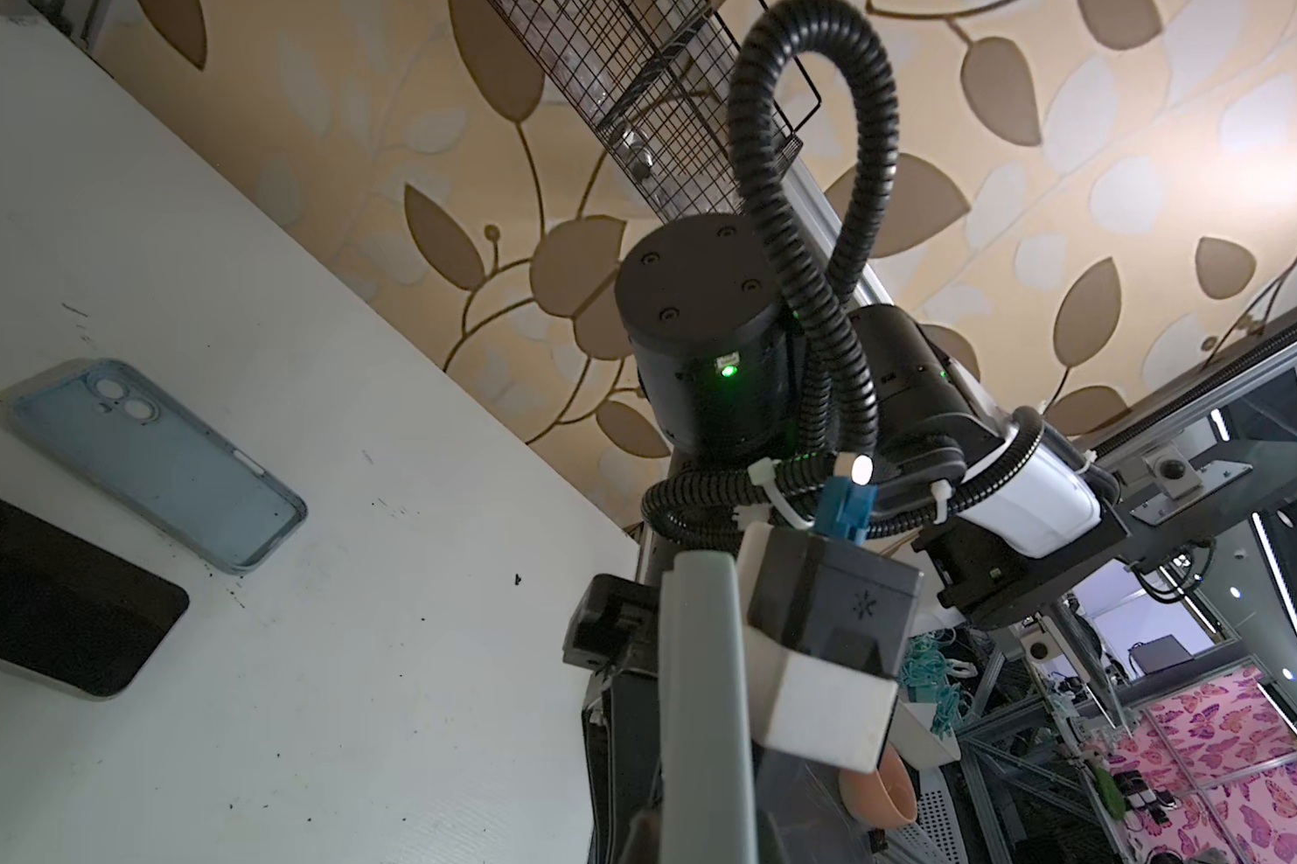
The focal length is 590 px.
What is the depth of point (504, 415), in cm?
76.2
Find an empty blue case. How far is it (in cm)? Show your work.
Pixel: (159, 463)
Opposite edges: (118, 502), (182, 406)
Apparent size = sqrt((182 - 118)**2 + (502 - 406)**2) = 115 px
Actual size ~ 7.9 cm
Distance = focal length * actual size / apparent size = 590 * 7.9 / 115 = 40.5 cm
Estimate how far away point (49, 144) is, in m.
0.438
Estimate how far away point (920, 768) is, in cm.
101.5
